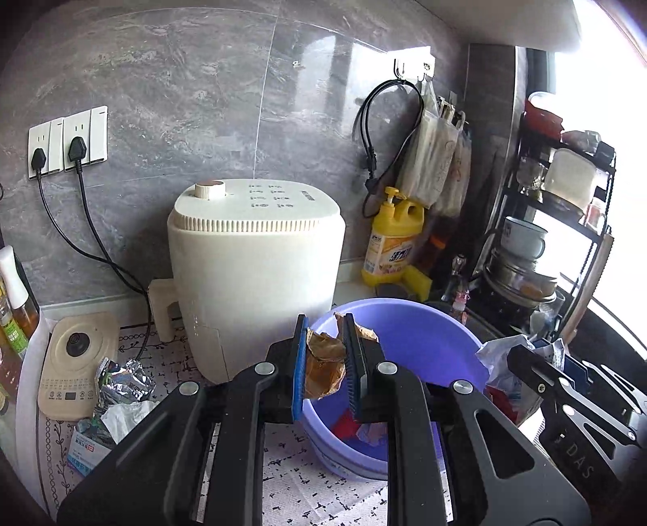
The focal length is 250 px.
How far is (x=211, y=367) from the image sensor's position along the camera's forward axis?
0.918 ft

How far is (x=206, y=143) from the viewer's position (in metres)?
0.34

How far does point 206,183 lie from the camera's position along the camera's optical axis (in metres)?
0.26

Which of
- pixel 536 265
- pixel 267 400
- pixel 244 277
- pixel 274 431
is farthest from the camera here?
pixel 536 265

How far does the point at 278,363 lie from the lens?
0.08m

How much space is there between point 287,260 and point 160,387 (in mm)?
286

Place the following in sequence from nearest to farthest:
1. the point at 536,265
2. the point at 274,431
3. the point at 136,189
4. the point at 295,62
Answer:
the point at 274,431, the point at 136,189, the point at 295,62, the point at 536,265

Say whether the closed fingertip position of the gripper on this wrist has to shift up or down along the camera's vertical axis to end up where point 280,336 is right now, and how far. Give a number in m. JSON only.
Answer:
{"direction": "down", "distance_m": 0.054}

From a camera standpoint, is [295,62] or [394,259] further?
[394,259]

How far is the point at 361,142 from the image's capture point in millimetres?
477

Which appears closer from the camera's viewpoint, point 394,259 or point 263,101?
point 263,101

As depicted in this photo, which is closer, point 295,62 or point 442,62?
point 295,62

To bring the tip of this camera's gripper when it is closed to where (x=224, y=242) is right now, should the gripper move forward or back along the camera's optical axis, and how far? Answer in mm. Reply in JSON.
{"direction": "forward", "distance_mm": 70}

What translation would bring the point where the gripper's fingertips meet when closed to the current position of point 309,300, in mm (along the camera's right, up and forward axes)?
(-14, -10, 137)

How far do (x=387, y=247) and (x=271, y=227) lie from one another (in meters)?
0.39

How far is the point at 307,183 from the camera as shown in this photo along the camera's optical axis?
1.522 ft

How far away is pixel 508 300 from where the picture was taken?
0.48 meters

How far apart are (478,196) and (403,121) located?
11.55 inches

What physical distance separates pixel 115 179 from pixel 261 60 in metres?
0.30

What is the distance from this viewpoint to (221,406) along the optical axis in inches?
2.61

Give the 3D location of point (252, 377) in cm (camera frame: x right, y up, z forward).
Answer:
(-2.3, -3.9, 7.3)

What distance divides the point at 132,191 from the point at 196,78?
205 millimetres

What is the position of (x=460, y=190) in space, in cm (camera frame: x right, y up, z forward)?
(36.1, 18.0, 56.7)

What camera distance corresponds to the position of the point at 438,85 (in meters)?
0.50

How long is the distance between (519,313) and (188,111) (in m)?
0.81

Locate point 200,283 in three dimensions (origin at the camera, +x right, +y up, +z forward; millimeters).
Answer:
(-118, -23, 219)

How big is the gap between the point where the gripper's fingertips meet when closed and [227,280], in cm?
12.6
